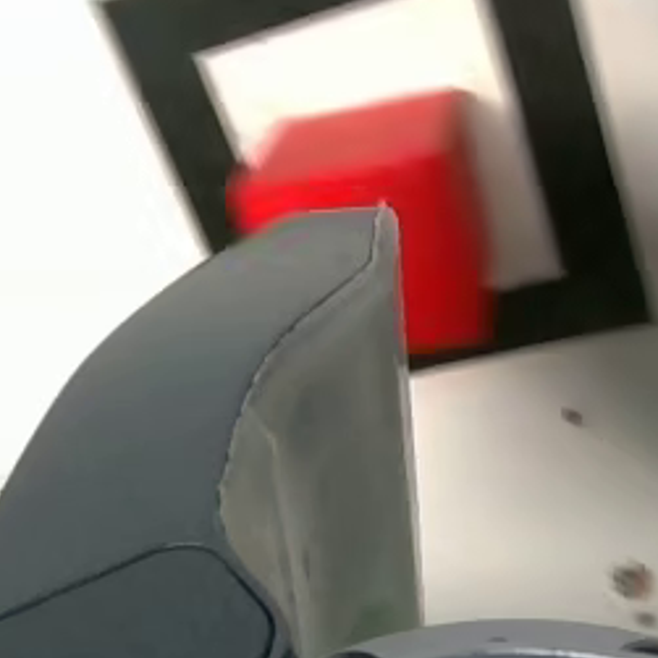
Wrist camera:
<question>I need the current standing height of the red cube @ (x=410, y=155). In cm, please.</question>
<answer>About 4.1 cm</answer>
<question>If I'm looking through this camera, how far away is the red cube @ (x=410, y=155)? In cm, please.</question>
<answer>About 18.6 cm</answer>
